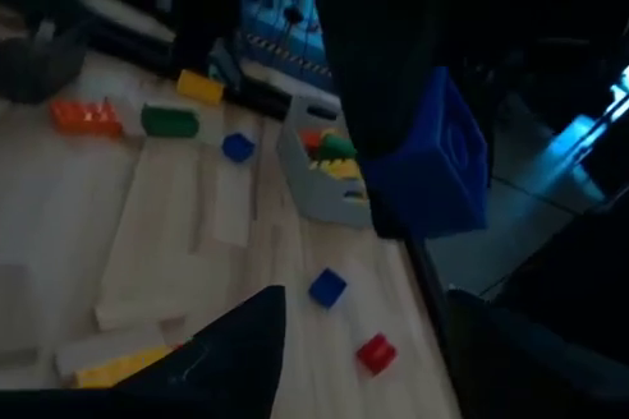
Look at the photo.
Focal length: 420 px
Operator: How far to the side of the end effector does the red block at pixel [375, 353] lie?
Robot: 38 mm to the right
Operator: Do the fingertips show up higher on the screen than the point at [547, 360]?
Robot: yes
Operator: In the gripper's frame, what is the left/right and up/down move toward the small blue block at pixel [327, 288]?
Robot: 13 mm to the left; 165 mm down
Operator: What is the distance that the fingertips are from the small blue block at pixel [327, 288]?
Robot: 359 mm
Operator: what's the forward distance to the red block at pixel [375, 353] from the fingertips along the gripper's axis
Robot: 272 mm
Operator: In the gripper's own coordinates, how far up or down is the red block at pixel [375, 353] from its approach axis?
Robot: 218 mm down
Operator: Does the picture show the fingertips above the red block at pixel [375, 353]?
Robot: yes
